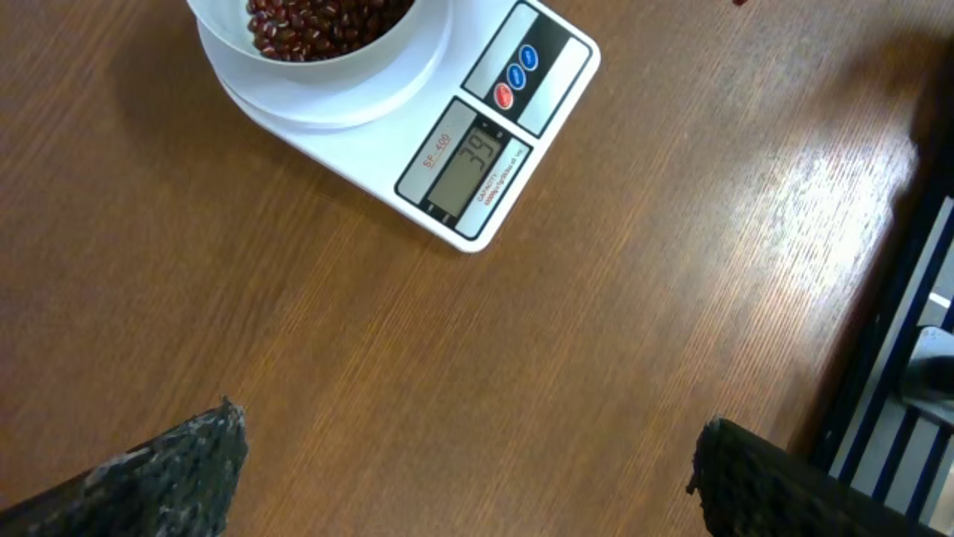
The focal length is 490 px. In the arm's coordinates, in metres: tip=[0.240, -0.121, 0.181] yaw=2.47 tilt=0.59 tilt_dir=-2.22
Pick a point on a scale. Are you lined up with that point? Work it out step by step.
Scale: at (436, 129)
Where the gripper would land: (478, 370)
Error right in the image ≈ -0.026 m
Error up in the image ≈ 0.138 m
Image right, in the arm's axes = (cos(yaw), sin(yaw)) = (cos(2.47), sin(2.47)) = (-0.783, 0.622)
Image up, in the arm's axes = (-sin(yaw), cos(yaw)) = (-0.622, -0.783)
Move = error right · image right + error up · image up = -0.026 · (-0.783, 0.622) + 0.138 · (-0.622, -0.783) = (-0.065, -0.124) m
Goal = tip + move = (0.240, -0.121) + (-0.065, -0.124) = (0.175, -0.245) m
Length of the move = √((-0.065)² + (-0.124)²) = 0.140 m
Lined up (within 0.02 m)? 0.140 ≥ 0.02, so no
